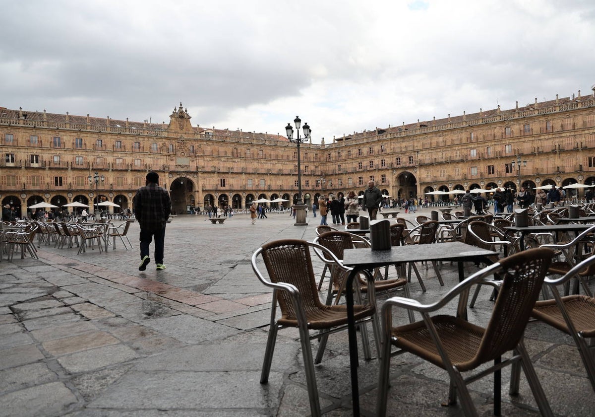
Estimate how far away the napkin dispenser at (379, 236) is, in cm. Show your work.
Endpoints: (379, 220), (381, 250)
Actual span ≈ 18.2 cm
Span in pixels = sqrt((381 - 379)^2 + (250 - 220)^2) = 30 px
Focal length ≈ 420 px
Depth = focal length * actual span / span in pixels = 420 * 18.2 / 30 = 254.8 cm
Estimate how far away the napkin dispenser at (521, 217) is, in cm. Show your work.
Endpoints: (521, 208), (521, 227)
Actual span ≈ 18.9 cm
Span in pixels = 227 - 208 = 19 px
Depth = focal length * actual span / span in pixels = 420 * 18.9 / 19 = 417.8 cm
